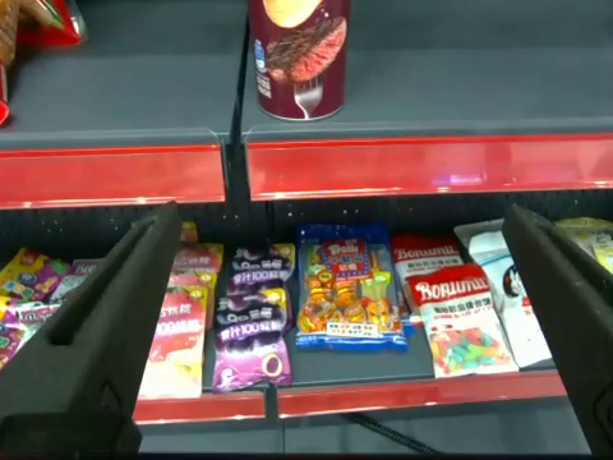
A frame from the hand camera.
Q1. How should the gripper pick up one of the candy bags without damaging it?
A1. Pinch the bag gently near its top edge so the packaging doesn't tear and the candy isn't crushed.

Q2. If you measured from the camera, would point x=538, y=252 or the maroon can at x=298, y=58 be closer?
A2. Point x=538, y=252.

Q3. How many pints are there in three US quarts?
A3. There are six pints in three US quarts.

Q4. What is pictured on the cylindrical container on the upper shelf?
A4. It has a picture of sliced meat and a fork on it.

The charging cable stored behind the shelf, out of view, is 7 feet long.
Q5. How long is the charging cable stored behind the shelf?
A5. 7 feet.

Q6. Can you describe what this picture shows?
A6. Two black gripper fingers reach toward store-style shelves with red front edges, where colourful bags of candy lie on the lower shelf and a cylindrical container stands on the upper one.

